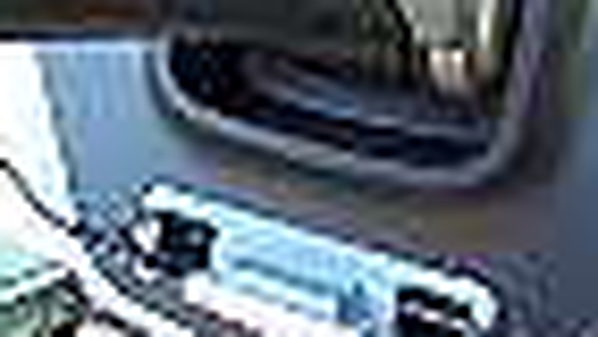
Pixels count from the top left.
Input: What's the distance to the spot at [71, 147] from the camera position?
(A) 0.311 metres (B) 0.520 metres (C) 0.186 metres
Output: B
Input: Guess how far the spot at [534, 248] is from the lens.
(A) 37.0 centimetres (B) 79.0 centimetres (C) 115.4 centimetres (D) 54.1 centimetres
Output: A
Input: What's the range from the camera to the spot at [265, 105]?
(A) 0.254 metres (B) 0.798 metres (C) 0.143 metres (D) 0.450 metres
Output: D
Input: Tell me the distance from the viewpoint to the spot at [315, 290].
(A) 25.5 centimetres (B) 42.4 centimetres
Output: B
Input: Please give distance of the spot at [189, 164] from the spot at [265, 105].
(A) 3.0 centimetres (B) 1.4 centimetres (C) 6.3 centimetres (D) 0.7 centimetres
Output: C
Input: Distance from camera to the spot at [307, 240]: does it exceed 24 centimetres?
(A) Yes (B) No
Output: A
